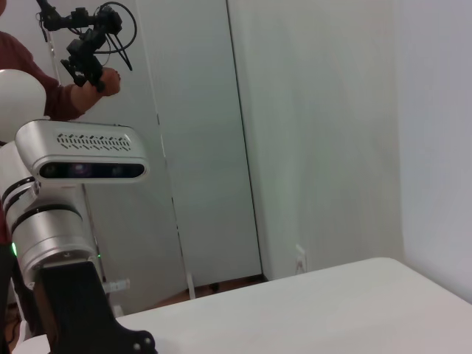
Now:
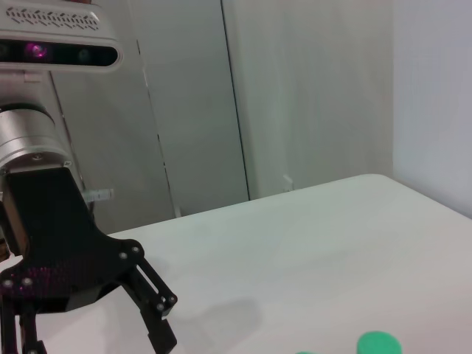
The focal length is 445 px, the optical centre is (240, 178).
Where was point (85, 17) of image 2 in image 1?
[120, 139]
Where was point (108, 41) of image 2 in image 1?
[138, 159]
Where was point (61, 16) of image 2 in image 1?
[100, 139]
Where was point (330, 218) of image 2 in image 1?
[341, 304]
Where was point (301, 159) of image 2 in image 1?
[313, 231]
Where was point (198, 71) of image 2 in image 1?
[214, 142]
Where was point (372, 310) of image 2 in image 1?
out of view
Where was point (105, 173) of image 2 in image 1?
[120, 239]
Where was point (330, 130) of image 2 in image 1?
[341, 205]
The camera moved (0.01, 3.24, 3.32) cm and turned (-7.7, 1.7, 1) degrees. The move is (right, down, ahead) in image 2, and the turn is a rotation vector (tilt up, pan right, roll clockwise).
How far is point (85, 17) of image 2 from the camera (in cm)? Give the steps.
Match in image 1: (120, 139)
Lens distortion: small
Without the rotation = (120, 139) rotated by (7.7, -1.7, -1) degrees = (102, 79)
Parallax in y = 79 − 17 = 62 px
Pixels from centre = 79 − 178 = -99 px
Depth = (focal length × move down − pixels from centre × move ahead) / parallax = (445 × 3.24 − (-99) × 3.32) / 62 = (1441.8 − (-328.68)) / 62 = 1770.48 / 62 = 28.6 cm
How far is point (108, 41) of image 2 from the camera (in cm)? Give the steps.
Match in image 1: (138, 159)
Lens distortion: small
Without the rotation = (138, 159) rotated by (7.7, -1.7, -1) degrees = (122, 100)
Parallax in y = 100 − 41 = 59 px
Pixels from centre = 100 − 178 = -78 px
Depth = (focal length × move down − pixels from centre × move ahead) / parallax = (445 × 3.24 − (-78) × 3.32) / 59 = (1441.8 − (-258.96)) / 59 = 1700.76 / 59 = 28.8 cm
